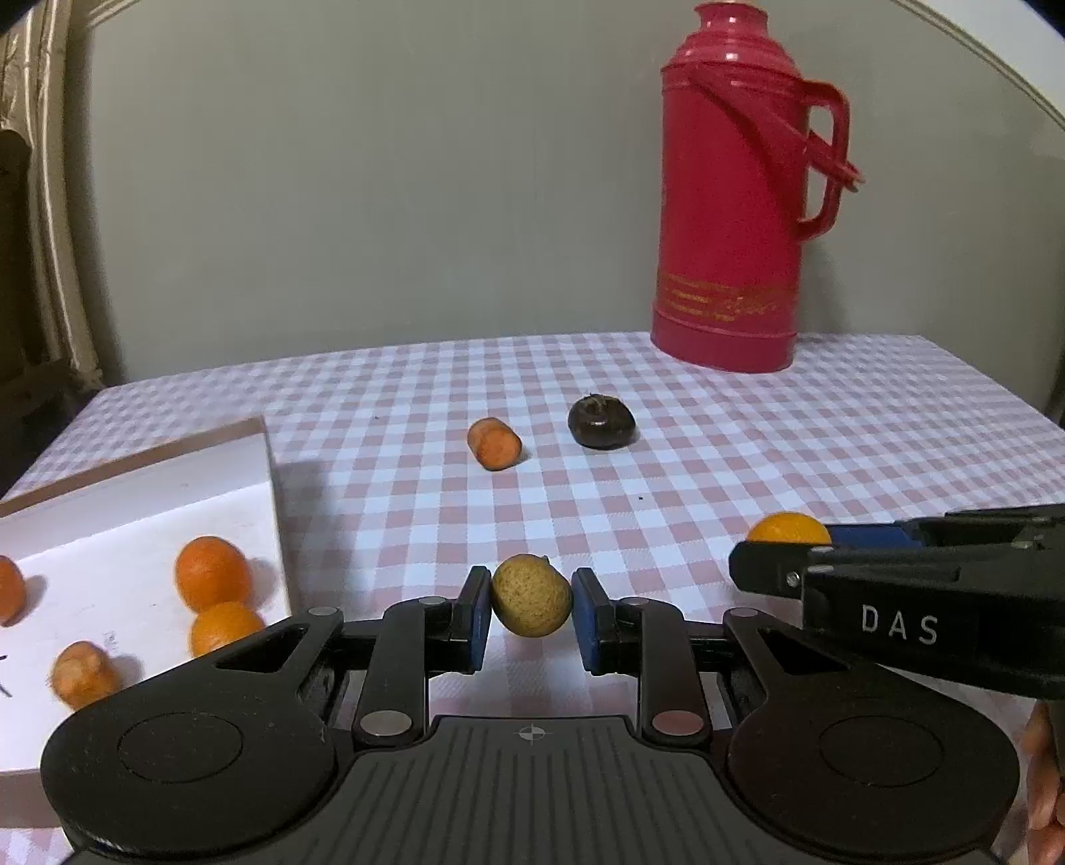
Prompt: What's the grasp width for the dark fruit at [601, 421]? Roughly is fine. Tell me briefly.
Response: Just about 4 centimeters.

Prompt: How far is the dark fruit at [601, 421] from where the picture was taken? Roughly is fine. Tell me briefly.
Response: About 31 centimeters from the camera.

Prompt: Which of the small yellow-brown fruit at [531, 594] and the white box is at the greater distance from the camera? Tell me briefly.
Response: Probably the white box.

